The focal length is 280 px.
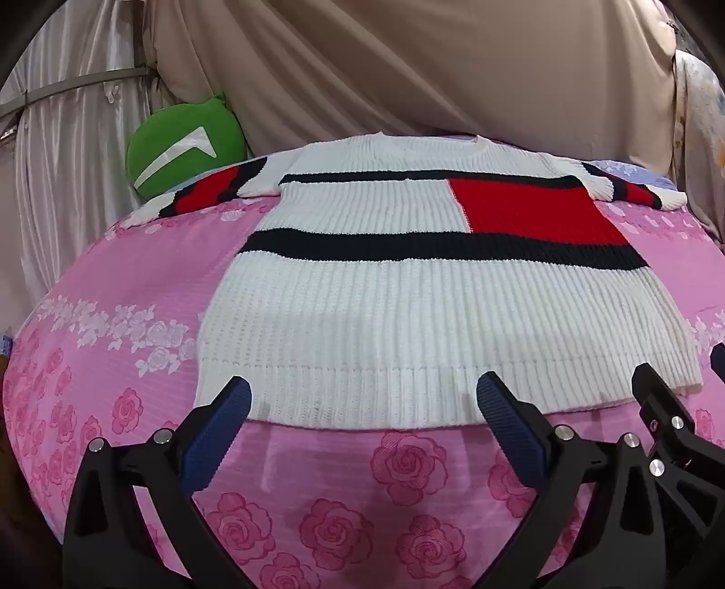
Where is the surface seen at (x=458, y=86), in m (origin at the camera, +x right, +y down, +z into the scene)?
(0.203, -0.436, 0.428)

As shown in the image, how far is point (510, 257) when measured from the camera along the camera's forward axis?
208mm

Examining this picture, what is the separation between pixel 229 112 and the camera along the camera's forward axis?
0.558m

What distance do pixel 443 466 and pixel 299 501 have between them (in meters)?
0.072

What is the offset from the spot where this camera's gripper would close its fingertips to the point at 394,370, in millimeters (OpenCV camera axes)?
(20, 6, 20)

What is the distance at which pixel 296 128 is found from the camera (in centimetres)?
58.8

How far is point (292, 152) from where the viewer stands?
18.60 inches

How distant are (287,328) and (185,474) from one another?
13.1cm

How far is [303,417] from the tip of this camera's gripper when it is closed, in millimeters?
41

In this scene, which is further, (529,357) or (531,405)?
(529,357)

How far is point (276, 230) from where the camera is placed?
26.6cm

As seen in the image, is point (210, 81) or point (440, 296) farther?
point (210, 81)

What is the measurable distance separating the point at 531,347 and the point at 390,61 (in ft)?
1.903

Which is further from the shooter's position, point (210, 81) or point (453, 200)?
point (210, 81)

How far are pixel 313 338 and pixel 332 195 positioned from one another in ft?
0.725

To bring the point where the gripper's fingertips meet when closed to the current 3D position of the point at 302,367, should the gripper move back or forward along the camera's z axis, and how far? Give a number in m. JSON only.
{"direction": "forward", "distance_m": 0.027}

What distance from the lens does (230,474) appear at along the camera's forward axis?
4.54 inches

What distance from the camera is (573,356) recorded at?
135 mm

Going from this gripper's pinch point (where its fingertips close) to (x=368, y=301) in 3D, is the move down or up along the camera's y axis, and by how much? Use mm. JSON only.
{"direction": "up", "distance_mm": 32}

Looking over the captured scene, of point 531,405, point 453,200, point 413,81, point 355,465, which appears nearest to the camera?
point 531,405

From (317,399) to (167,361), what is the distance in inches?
5.13

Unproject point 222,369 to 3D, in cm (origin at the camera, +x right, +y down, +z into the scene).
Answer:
(-8.5, 4.5, 15.6)

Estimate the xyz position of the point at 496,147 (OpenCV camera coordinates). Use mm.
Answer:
(265, -291, 437)

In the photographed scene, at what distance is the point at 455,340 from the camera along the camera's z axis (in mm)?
159

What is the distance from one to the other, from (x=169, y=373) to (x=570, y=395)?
0.266m

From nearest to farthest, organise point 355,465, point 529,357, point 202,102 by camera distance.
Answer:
point 355,465 < point 529,357 < point 202,102

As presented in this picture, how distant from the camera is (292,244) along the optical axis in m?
0.249
